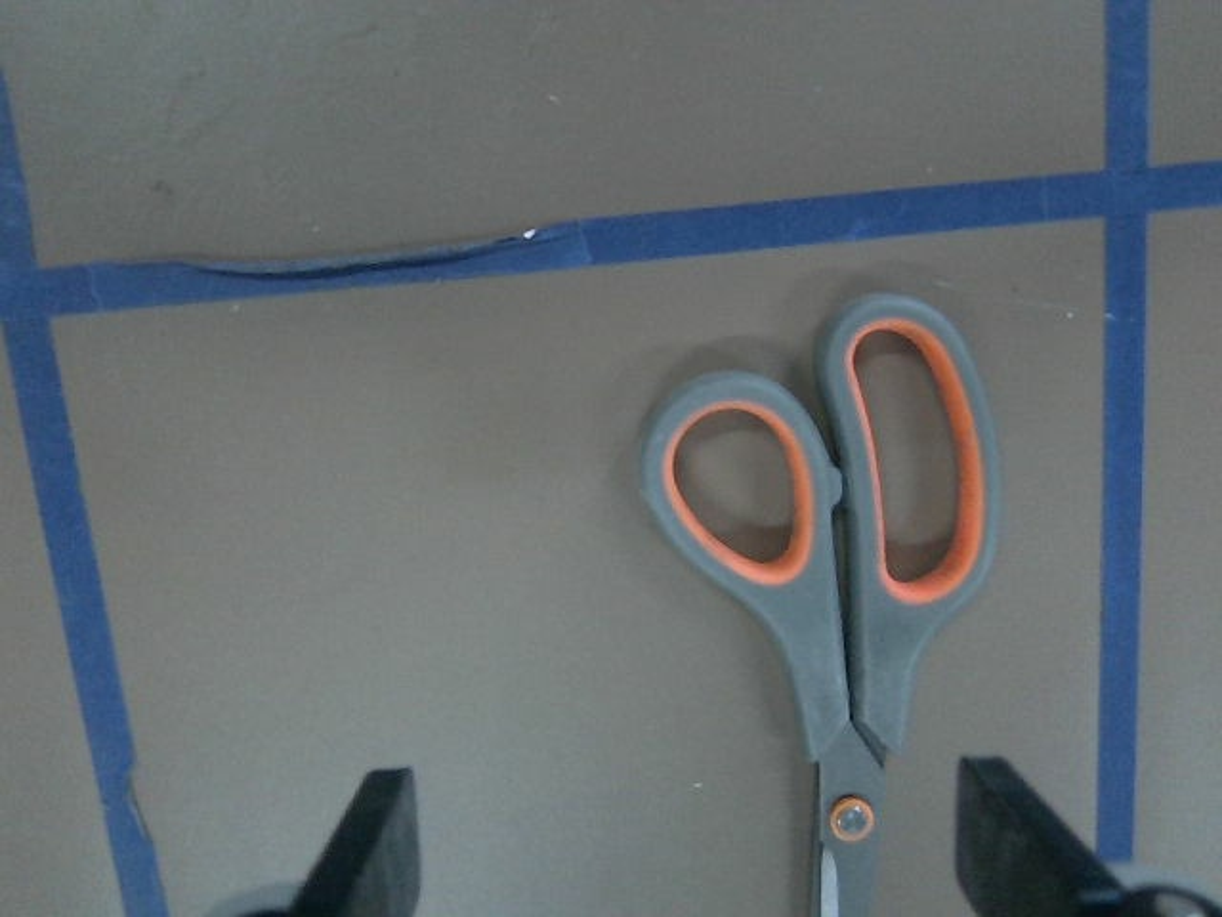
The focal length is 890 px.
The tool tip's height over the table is 4.8 centimeters.
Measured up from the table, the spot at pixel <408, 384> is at 0.0 centimeters.
